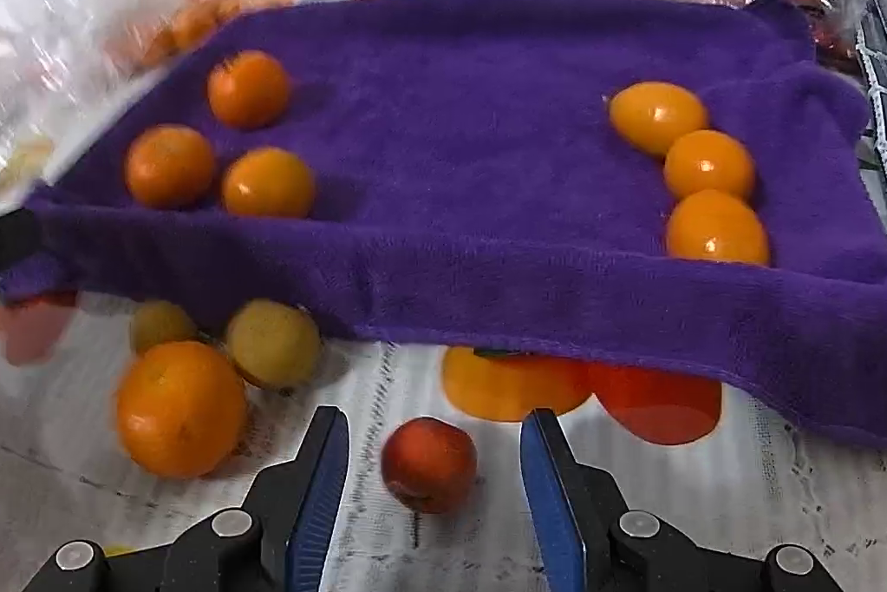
Jaw opening for the small red fruit at pixel (429, 457)?
(1) 22 mm (2) 75 mm (3) 138 mm (4) 41 mm
1
Tell me which of the small red fruit at pixel (429, 457) and the purple towel sits nearer to the lens.
(1) the small red fruit (2) the purple towel
1
